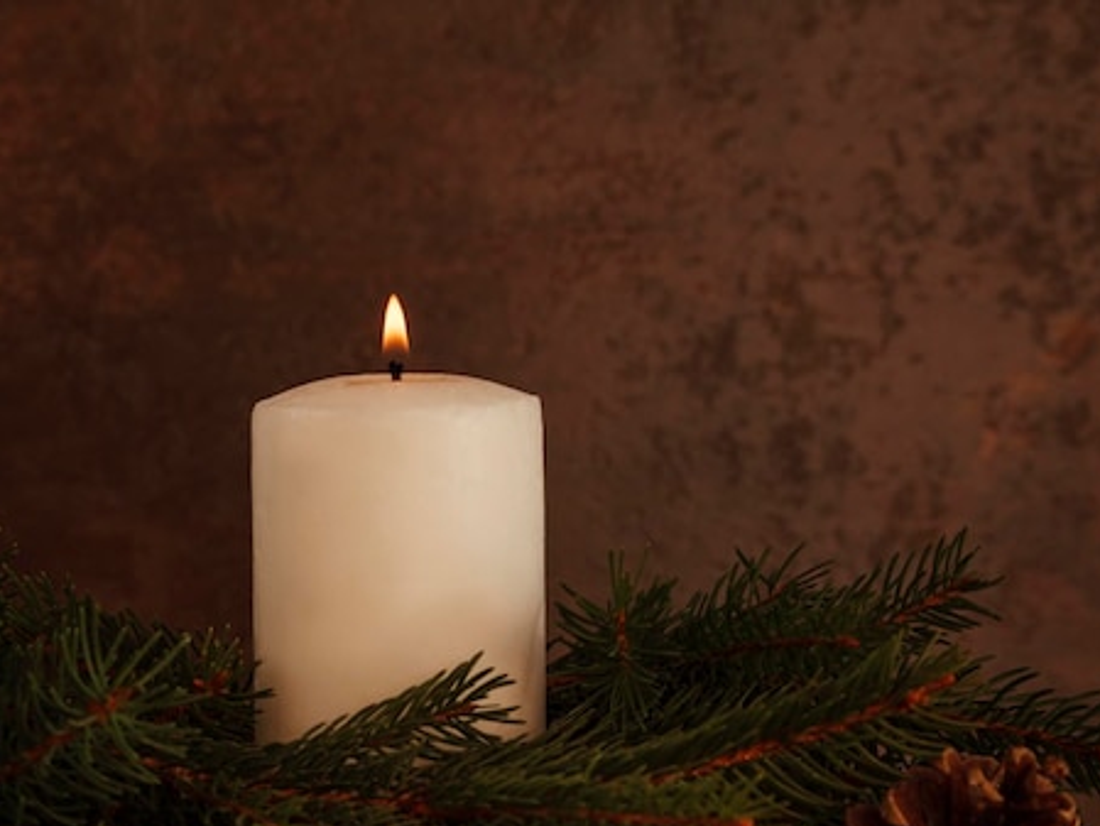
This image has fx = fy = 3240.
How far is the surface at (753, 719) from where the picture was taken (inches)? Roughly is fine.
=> 30 in
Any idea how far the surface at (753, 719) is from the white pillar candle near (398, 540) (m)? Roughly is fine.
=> 0.10 m
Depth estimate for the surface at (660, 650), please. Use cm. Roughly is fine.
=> 83 cm
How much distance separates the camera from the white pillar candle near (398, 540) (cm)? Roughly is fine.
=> 78 cm
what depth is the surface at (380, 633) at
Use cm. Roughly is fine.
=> 78 cm
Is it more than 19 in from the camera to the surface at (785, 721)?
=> yes
